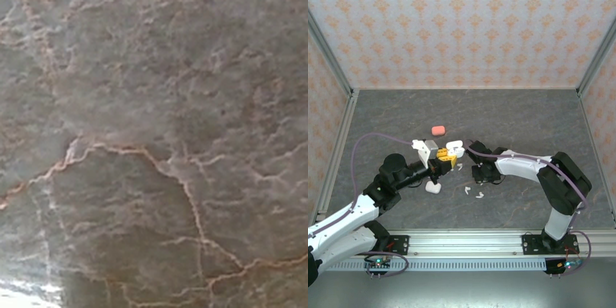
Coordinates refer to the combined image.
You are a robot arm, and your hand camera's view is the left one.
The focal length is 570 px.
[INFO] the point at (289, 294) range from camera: 8.9 centimetres
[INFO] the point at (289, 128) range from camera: 8.5 centimetres
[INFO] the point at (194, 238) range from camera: 9.0 centimetres
